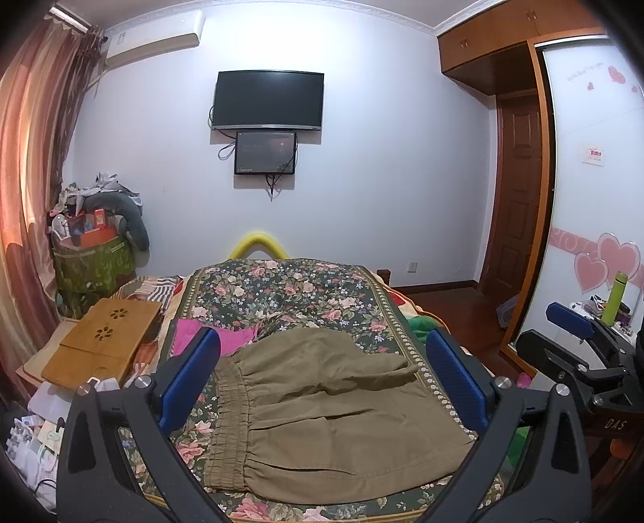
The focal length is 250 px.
**Question:** how far away is the pants at (329, 410) from the camera in this shot
**Answer:** 32 cm

**Question:** Depth check: which is nearer the camera, pixel (373, 112) or the floral bedspread at (281, 290)?
**Answer:** the floral bedspread at (281, 290)

**Question:** closer one? pixel (477, 248) / pixel (432, 115)
**Answer:** pixel (432, 115)

